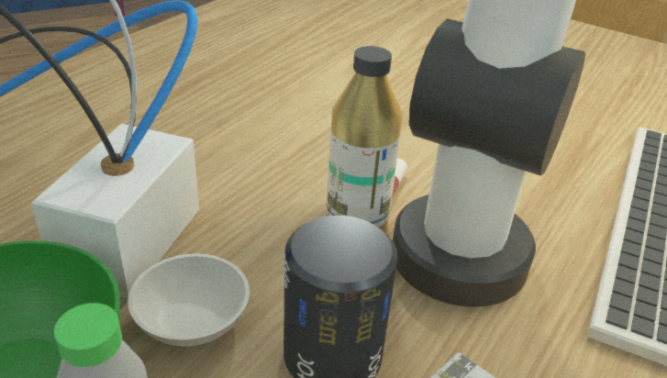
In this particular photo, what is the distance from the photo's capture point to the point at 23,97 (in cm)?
77.8

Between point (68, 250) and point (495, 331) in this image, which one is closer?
point (68, 250)

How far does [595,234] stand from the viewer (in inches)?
24.65

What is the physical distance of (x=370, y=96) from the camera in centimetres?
52.1

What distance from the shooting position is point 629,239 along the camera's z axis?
1.952 ft

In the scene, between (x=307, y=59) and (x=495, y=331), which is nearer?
(x=495, y=331)

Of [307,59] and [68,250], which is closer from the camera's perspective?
[68,250]

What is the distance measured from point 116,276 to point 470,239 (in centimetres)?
28.2

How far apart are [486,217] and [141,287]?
0.275 metres

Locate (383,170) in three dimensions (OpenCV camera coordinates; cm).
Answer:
(4.2, -1.6, 55.4)

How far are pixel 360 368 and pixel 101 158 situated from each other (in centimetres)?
27.5

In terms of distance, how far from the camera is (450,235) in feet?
1.740

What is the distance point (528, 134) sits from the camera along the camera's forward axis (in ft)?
1.445

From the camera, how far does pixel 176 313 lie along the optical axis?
20.08 inches

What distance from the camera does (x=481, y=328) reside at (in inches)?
20.48

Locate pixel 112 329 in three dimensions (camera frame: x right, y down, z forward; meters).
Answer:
(-0.108, 0.069, 0.316)

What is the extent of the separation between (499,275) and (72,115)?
0.515 m

